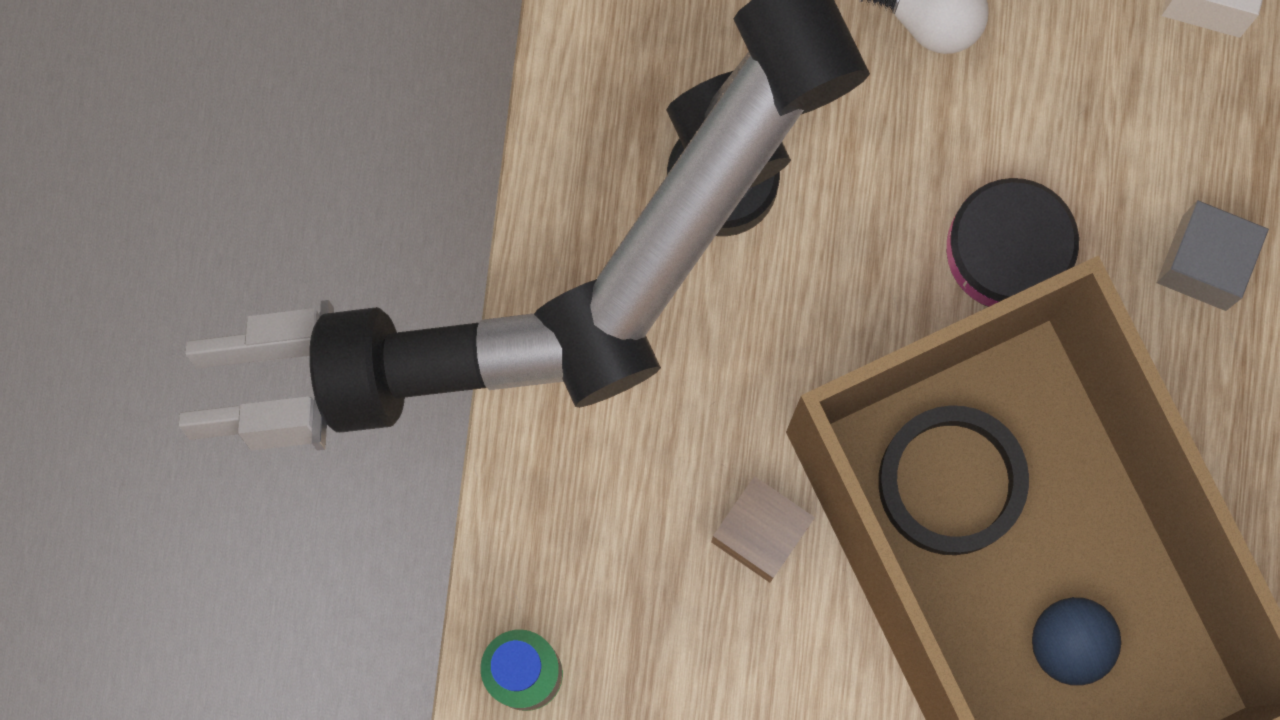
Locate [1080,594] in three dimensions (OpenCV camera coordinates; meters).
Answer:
(0.290, 0.154, 1.682)

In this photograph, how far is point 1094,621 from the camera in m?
1.627

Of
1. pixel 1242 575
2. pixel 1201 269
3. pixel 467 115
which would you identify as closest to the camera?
pixel 1242 575

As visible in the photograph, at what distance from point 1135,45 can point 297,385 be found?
990mm

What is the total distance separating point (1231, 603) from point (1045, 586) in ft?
0.462

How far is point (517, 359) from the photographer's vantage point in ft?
5.080

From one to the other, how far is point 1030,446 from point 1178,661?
0.557 feet

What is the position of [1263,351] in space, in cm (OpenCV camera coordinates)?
(41.7, -0.6, 171.1)

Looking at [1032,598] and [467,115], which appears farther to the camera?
[467,115]

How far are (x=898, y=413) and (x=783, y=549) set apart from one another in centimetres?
13.1

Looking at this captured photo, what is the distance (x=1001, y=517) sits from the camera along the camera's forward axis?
5.467ft

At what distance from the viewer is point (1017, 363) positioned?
1.707m

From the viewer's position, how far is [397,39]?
249.2 centimetres

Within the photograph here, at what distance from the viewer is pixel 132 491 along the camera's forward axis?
7.948ft

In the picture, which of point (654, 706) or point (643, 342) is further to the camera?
point (654, 706)

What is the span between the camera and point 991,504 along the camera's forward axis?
1692 mm

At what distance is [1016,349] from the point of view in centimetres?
170.8
